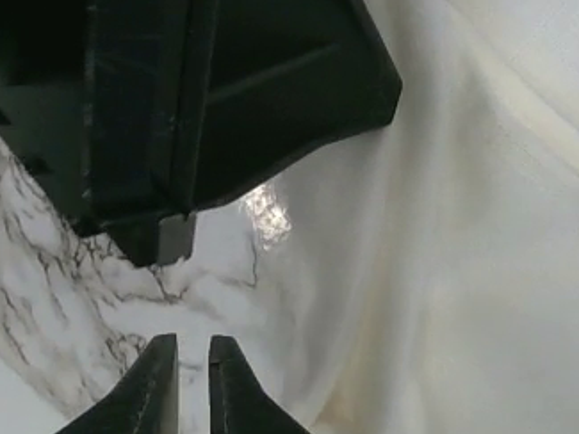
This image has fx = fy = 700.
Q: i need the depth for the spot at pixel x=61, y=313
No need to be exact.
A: Roughly 9 inches.
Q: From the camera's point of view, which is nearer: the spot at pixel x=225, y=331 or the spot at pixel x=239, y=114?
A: The spot at pixel x=239, y=114.
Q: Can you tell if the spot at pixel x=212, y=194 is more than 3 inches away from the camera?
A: Yes.
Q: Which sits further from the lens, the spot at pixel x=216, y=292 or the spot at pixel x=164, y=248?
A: The spot at pixel x=216, y=292.
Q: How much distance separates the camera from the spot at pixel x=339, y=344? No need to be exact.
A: Roughly 8 inches.
